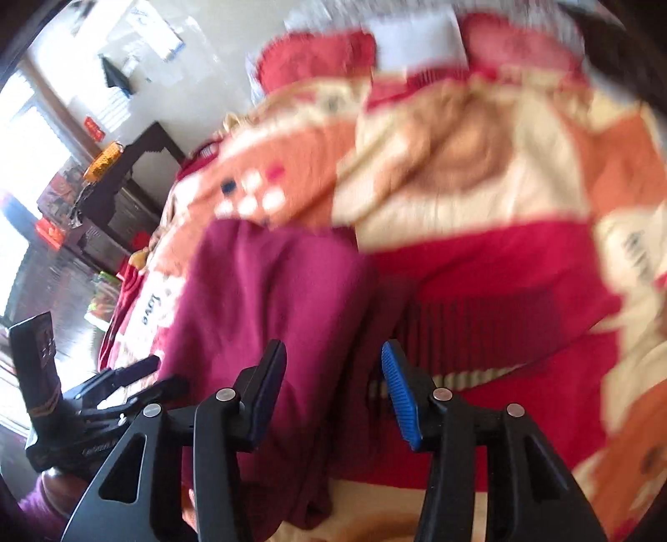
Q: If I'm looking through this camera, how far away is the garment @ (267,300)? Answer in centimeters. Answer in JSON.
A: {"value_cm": 16.4}
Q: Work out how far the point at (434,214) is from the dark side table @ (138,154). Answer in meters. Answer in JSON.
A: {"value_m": 1.752}
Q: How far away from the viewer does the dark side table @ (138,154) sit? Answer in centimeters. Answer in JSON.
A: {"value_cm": 110.9}
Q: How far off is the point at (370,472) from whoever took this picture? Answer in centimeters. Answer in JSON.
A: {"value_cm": 13.8}
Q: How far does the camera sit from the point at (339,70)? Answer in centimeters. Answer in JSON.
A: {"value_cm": 53.2}
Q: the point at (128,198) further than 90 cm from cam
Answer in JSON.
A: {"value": true}
